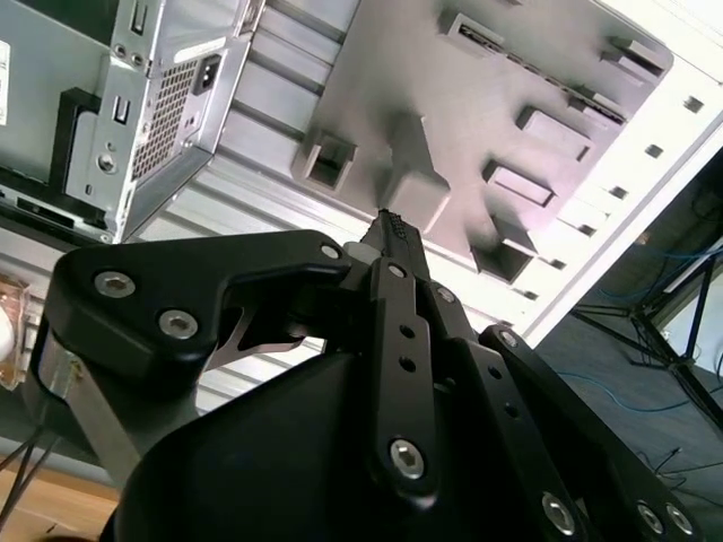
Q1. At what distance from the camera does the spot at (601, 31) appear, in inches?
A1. It's about 12.0 in away.

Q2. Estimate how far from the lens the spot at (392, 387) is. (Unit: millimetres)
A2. Depth: 78 mm.

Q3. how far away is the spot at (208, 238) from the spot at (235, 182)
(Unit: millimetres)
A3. Around 297 mm, point to point.

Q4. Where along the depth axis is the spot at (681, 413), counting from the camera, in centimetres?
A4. Its depth is about 171.2 cm.

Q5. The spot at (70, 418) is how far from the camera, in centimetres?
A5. The spot at (70, 418) sits about 8.3 cm away.

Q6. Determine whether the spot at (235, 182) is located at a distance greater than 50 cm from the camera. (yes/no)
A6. No.

